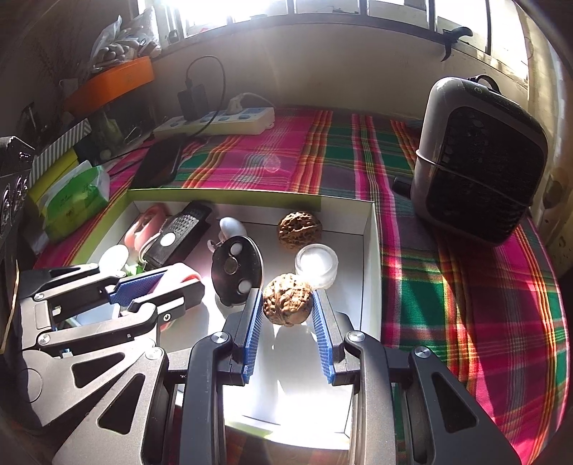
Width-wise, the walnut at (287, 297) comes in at 2.5 cm.
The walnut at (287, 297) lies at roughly 10.7 cm from the camera.
